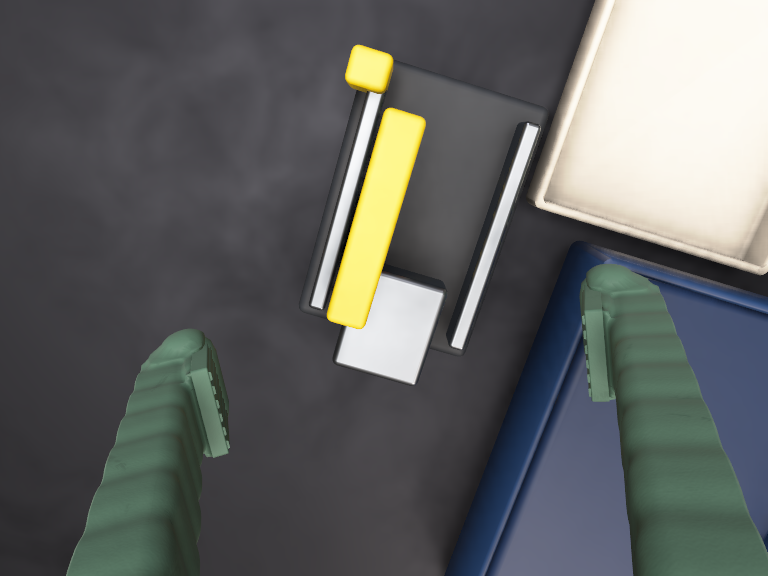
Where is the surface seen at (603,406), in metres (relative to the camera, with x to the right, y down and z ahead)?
(0.100, 0.054, 0.265)

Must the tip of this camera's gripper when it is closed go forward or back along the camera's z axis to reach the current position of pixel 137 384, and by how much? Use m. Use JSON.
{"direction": "back", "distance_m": 0.037}

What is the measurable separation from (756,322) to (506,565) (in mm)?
163

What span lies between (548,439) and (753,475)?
10.7cm

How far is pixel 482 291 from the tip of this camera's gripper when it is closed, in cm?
6.1

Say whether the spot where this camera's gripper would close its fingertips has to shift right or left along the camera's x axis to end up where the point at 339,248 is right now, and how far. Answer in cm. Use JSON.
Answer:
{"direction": "left", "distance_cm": 2.7}

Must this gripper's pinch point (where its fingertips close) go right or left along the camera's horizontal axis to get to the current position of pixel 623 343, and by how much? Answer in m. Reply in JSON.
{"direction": "right", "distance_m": 0.061}

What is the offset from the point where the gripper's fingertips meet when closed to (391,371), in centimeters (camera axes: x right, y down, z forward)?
(-0.3, 1.6, 3.8)

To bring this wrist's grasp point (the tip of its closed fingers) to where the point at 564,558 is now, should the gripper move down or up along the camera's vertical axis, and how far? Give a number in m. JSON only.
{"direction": "down", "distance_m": 0.111}

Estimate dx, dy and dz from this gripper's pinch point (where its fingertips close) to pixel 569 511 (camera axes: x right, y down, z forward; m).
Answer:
(0.083, 0.085, 0.046)

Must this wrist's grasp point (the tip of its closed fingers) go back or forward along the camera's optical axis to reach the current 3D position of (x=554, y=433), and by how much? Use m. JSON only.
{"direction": "forward", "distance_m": 0.034}

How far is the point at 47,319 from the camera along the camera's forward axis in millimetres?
314

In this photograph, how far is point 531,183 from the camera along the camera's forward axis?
0.949 ft

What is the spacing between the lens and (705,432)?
11.3 cm

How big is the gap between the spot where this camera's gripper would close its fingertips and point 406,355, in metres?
0.037

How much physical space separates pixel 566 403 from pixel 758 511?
12.2 centimetres

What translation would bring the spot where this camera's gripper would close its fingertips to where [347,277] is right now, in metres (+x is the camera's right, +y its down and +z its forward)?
(-0.022, -0.027, 0.018)

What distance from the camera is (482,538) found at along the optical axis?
302 mm

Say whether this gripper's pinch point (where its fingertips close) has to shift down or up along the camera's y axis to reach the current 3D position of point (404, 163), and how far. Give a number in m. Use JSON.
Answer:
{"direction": "up", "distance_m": 0.074}

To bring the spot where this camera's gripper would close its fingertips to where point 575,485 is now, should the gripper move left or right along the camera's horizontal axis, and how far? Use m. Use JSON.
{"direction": "right", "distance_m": 0.085}
